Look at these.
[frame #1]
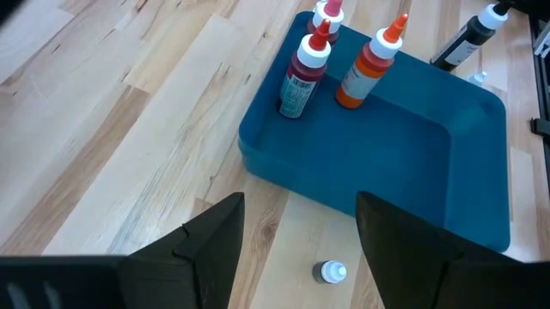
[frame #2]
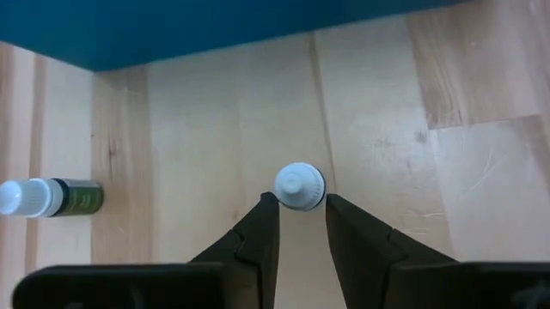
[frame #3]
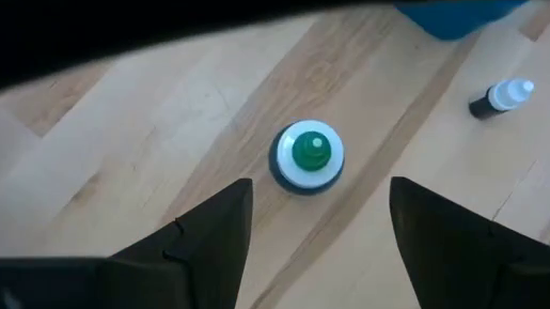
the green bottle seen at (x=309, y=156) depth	13.6 cm
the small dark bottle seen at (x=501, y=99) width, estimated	1.8 cm
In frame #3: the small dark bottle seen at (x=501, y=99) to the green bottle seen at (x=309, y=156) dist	14.6 cm
